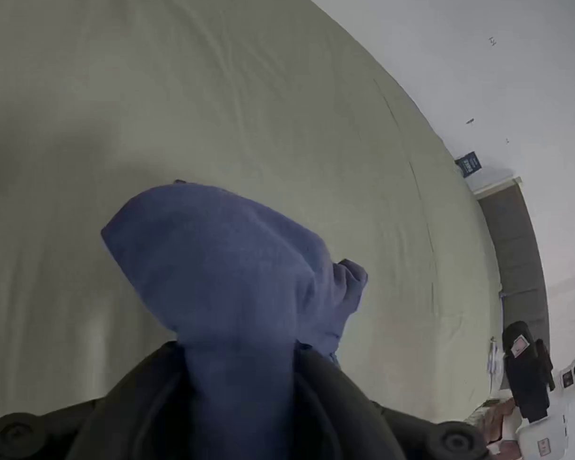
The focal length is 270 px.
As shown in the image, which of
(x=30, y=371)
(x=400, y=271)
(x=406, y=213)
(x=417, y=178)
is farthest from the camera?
(x=417, y=178)

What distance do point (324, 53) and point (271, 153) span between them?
0.375m

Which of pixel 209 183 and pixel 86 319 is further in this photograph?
pixel 209 183

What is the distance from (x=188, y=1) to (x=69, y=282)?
37.5 cm

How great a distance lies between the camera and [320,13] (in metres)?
0.635

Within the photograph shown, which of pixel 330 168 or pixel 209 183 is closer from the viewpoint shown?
pixel 209 183

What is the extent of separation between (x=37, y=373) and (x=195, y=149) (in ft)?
0.643

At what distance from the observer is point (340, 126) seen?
386 mm

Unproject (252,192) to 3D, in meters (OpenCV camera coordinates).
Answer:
(-0.030, -0.033, 0.230)

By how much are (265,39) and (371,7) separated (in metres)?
0.687

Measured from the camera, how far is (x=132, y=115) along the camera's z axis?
0.565ft

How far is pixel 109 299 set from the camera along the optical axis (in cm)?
13.0

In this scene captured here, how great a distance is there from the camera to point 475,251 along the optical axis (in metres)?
0.912

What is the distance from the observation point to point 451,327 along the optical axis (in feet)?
1.658

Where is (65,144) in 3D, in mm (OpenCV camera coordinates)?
(-147, -59, 131)

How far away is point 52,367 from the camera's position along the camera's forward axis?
0.094m

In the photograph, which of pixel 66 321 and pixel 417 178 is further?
pixel 417 178

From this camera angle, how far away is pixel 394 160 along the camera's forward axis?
0.499m

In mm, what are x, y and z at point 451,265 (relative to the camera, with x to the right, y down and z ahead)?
(410, 87, 591)

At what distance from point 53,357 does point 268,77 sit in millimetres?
355

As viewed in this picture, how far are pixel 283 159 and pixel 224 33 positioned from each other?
0.643 feet

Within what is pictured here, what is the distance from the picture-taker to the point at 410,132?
2.331 ft

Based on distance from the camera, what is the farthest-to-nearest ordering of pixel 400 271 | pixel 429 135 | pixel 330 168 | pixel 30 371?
pixel 429 135, pixel 400 271, pixel 330 168, pixel 30 371
